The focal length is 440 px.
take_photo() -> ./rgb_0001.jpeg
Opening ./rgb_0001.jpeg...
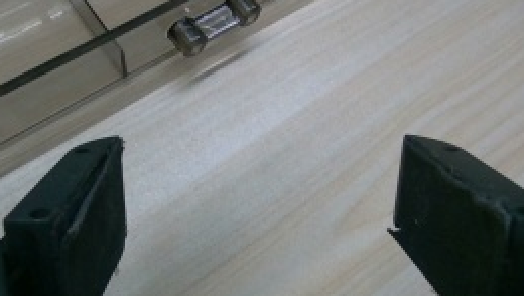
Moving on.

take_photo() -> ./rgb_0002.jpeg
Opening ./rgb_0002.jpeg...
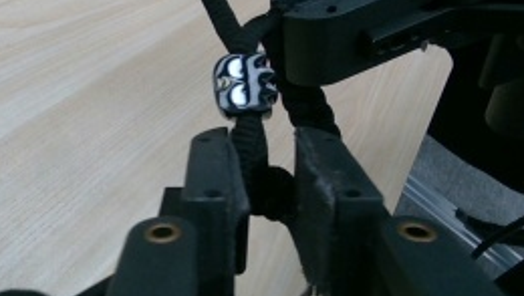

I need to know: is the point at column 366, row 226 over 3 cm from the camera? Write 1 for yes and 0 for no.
1
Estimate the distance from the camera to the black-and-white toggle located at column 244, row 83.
about 9.8 cm
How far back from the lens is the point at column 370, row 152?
about 31.9 cm
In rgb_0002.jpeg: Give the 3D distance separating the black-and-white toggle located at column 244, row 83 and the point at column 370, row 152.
about 23.6 cm
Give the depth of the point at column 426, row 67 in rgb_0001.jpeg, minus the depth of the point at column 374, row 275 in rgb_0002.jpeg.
11.3 cm
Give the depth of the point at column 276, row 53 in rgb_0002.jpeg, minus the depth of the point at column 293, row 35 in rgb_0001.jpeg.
-5.6 cm
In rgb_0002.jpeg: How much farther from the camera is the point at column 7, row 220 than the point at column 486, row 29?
about 5.5 cm
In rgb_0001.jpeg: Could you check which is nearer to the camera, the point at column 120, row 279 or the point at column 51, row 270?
the point at column 51, row 270
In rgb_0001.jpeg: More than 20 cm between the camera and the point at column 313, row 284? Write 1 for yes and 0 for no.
0
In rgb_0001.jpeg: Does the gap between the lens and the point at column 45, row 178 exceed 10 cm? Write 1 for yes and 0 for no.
0
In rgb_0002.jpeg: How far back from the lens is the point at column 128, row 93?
about 25.2 cm
